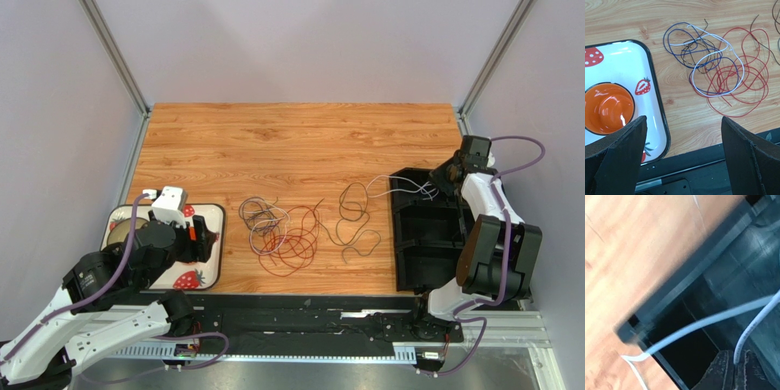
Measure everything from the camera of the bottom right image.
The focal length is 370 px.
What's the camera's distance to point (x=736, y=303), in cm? 24.2 centimeters
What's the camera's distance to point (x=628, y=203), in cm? 27.7 centimeters
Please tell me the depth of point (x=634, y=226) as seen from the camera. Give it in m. 0.279 meters
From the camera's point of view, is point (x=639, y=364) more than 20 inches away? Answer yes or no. no
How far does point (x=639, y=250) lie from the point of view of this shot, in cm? 28.2 centimeters
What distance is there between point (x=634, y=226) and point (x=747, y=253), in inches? 3.6 inches
